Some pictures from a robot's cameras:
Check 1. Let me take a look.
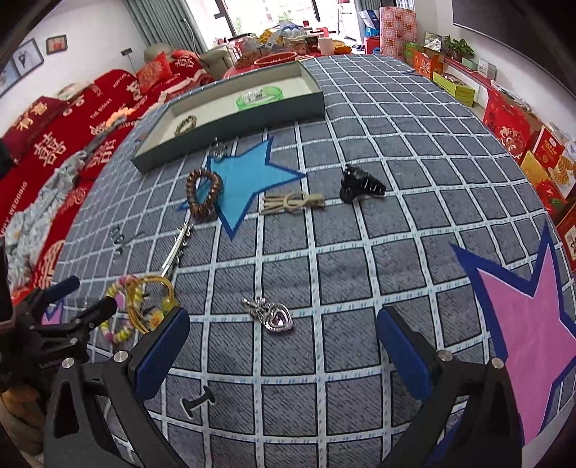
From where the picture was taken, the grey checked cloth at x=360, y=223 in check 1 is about 15.9cm away.
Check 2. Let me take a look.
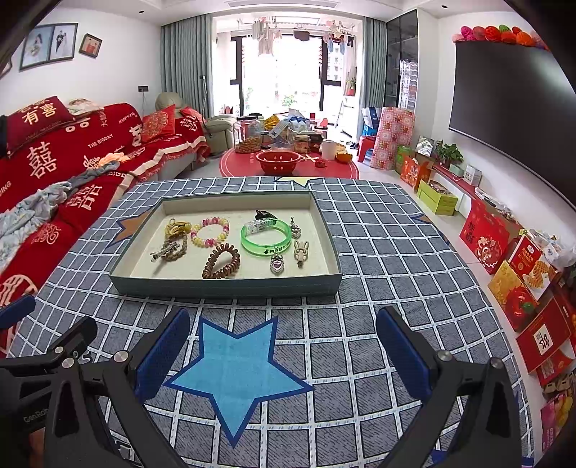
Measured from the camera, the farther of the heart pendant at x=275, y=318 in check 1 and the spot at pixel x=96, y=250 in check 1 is the spot at pixel x=96, y=250 in check 1.
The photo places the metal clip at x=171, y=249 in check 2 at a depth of 30.1cm.
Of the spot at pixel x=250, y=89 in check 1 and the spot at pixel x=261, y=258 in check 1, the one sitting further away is the spot at pixel x=250, y=89 in check 1.
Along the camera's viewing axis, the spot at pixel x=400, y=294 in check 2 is 24.9cm out.
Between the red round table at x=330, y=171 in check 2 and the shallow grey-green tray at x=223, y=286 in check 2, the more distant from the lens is the red round table.
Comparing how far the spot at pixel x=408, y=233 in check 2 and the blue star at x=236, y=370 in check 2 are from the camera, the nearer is the blue star at x=236, y=370 in check 2.
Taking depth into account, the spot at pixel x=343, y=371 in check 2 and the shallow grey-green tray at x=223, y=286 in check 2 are 15.0cm apart.
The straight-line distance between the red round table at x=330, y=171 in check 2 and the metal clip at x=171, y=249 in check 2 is 80.1cm.
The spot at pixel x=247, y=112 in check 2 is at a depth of 407.1cm.
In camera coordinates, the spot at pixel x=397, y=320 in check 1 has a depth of 9.0cm.
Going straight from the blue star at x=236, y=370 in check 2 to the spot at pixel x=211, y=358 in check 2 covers 2.8cm.
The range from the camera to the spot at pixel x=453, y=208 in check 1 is 14.4cm.
